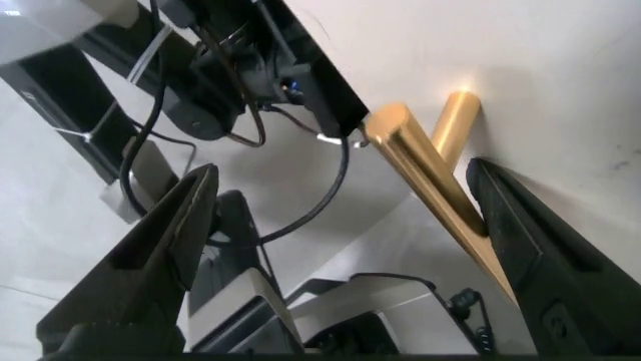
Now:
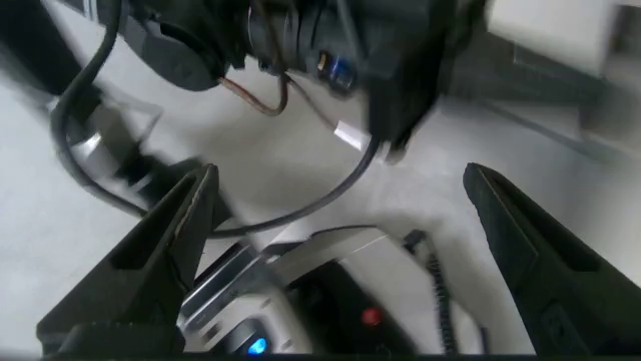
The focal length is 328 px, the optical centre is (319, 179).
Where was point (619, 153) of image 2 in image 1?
out of view
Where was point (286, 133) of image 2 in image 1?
[325, 174]
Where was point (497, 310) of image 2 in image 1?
out of view
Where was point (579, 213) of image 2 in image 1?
out of view
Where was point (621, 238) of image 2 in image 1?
out of view
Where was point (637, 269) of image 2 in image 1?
out of view
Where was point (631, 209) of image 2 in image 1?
out of view
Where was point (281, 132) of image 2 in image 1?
[320, 173]
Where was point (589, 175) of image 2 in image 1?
out of view
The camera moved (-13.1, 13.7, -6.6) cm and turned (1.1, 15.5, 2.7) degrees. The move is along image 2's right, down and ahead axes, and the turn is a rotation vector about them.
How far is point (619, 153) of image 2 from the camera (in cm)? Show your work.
Match in image 1: out of view, so can't triangulate
Depth ~ 60.8 cm
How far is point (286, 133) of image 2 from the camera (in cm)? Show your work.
Match in image 1: (325, 174)
Lens distortion: small
Corrected for the turn = (325, 174) rotated by (-1.1, -15.5, -2.7) degrees = (234, 182)
Disparity in x = 234 - 286 = -52 px
Pixels from centre = 234 - 319 = -85 px
Depth = (focal length * move right - pixels from centre * move ahead) / disparity = (328 * (-13.1) - (-85) * (-6.6)) / (-52) = (-4296.8 - 561) / (-52) = -4857.8 / (-52) = 93.4 cm
